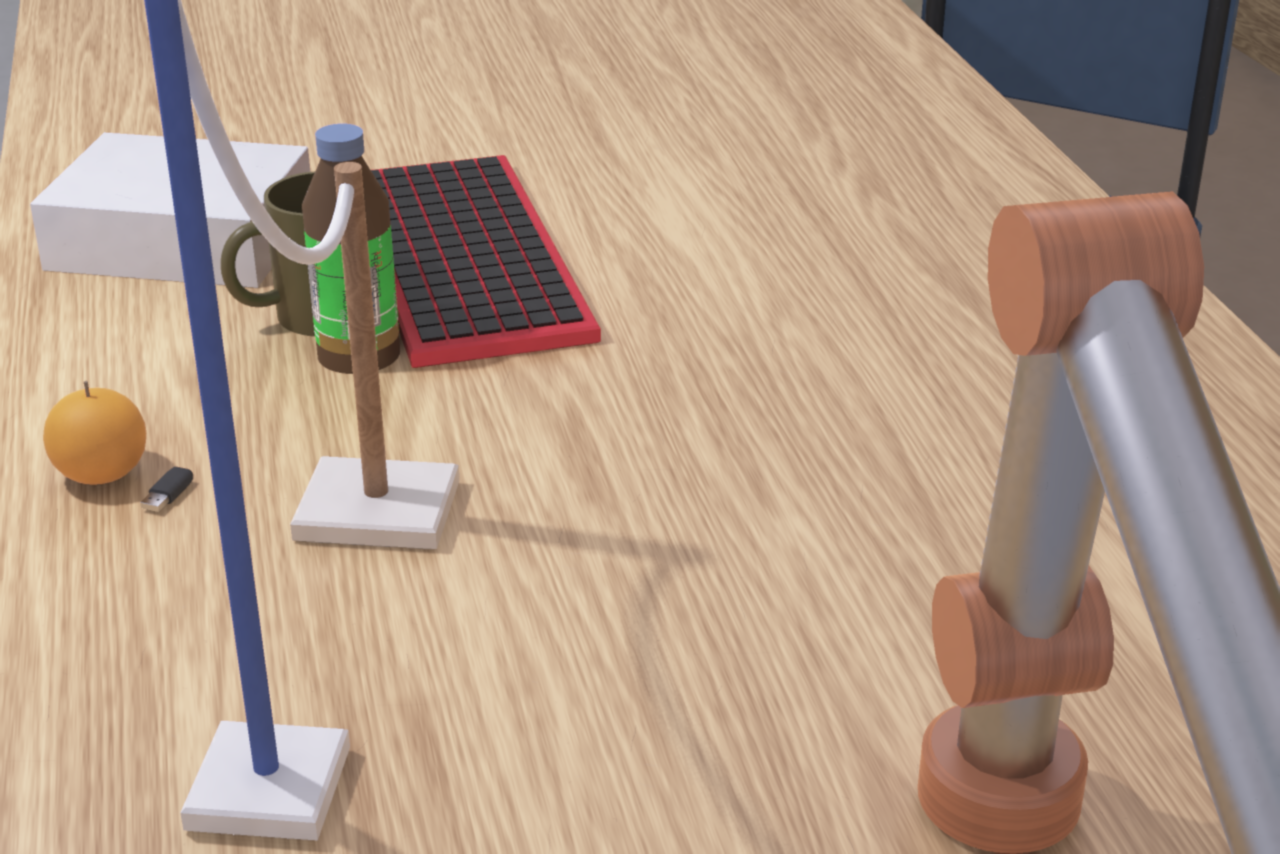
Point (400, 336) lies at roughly 1.30 m from the camera.
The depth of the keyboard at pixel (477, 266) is 1.35 m.
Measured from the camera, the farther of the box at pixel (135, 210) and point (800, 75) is point (800, 75).
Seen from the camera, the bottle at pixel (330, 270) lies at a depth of 1.22 m.
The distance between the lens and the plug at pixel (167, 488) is 1.12 m.
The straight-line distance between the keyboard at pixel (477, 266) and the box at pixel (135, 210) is 0.24 m.
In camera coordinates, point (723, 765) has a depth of 0.93 m.
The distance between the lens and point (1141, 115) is 2.55 m.
